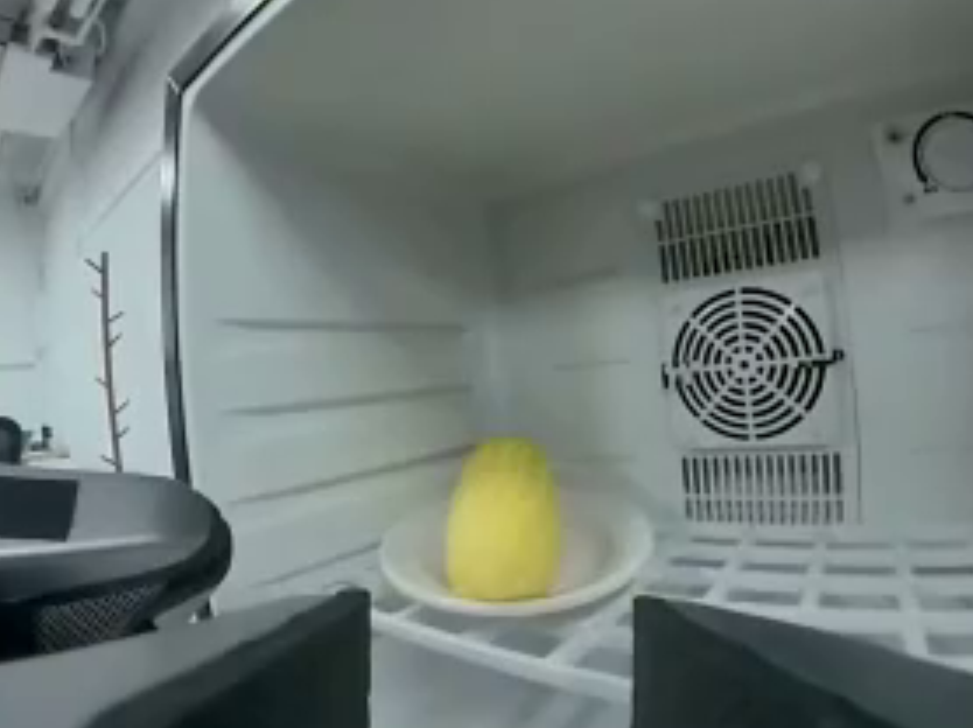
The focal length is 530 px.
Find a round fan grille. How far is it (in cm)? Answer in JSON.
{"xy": [747, 365], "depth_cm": 26.2}
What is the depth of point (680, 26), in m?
0.18
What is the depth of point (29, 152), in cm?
298.7
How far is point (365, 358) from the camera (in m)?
0.28
